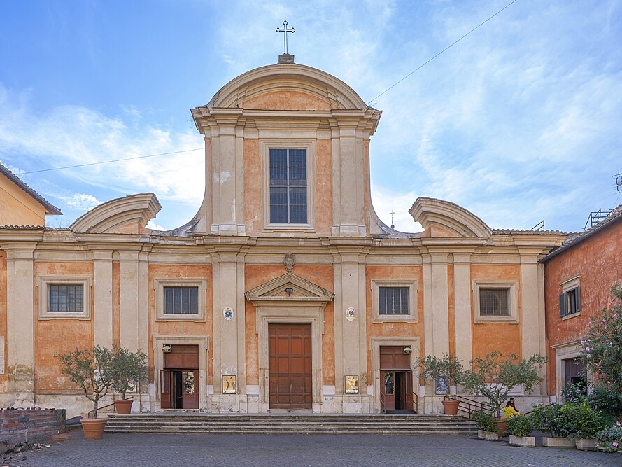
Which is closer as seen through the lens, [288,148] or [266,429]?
[266,429]

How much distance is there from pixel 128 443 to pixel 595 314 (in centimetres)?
1285

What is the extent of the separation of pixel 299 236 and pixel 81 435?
9013mm

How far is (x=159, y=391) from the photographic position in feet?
78.8

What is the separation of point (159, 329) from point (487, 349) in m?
10.6

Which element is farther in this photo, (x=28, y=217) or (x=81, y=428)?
(x=28, y=217)

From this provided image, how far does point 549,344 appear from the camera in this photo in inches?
969

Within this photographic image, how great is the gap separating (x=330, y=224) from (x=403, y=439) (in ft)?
25.2

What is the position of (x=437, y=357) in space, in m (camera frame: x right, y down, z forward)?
(4.05, 3.96, 24.22)

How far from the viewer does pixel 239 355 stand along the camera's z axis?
946 inches

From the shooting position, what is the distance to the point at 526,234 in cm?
2472

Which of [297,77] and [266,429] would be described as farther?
[297,77]

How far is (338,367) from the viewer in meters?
24.1

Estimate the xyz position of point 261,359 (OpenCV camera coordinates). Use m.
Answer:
(-1.58, 4.01, 24.17)

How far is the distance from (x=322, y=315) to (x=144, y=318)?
224 inches

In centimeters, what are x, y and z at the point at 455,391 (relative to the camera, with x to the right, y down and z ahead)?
(459, 501, 2413)

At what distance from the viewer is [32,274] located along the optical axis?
23.8 meters

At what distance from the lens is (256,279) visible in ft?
80.7

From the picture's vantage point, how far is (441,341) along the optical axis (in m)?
24.4

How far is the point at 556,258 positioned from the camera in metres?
24.2

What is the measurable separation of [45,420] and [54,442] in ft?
2.16
